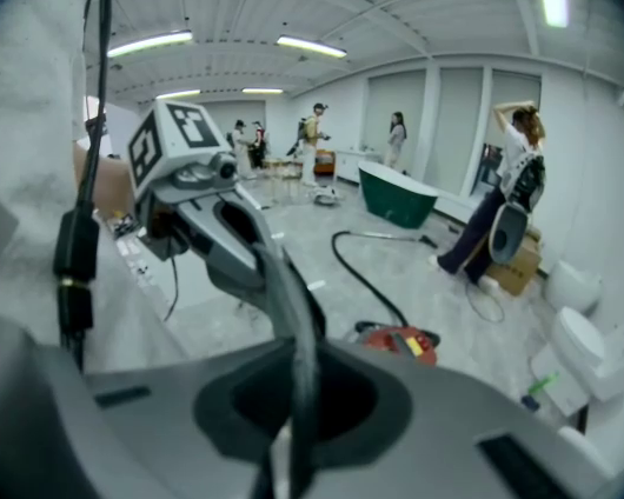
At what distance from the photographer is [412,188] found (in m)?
2.207

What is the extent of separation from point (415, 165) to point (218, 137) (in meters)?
3.787

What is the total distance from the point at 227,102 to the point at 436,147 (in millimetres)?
6378

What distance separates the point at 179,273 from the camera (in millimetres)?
1283

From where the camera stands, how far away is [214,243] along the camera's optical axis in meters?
0.138

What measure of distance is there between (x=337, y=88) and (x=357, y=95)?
854 millimetres

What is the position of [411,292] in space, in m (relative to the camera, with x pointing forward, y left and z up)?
(1.268, -0.781, -0.335)

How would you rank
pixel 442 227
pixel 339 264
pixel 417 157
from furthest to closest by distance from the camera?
pixel 417 157, pixel 442 227, pixel 339 264

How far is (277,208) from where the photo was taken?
2608 millimetres

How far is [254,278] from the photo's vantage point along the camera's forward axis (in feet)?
0.493

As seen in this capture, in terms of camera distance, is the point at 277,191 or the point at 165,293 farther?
the point at 277,191

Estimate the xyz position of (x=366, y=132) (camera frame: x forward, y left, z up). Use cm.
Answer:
(378.5, -134.7, 286.3)

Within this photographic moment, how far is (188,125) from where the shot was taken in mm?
127

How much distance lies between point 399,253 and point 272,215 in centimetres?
167.9

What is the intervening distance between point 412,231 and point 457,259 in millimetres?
872

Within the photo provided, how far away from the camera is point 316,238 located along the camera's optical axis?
1911 mm

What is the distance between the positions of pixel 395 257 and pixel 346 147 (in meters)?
3.916

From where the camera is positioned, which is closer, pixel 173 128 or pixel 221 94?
pixel 173 128

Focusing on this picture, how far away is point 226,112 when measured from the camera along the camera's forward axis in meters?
4.839

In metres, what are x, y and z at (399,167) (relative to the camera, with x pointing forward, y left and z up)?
(3.345, -1.856, 1.729)

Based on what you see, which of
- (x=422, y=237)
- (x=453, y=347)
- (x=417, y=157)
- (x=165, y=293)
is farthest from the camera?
(x=417, y=157)

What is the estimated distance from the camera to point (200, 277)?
1.297 meters

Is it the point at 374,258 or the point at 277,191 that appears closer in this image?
the point at 374,258
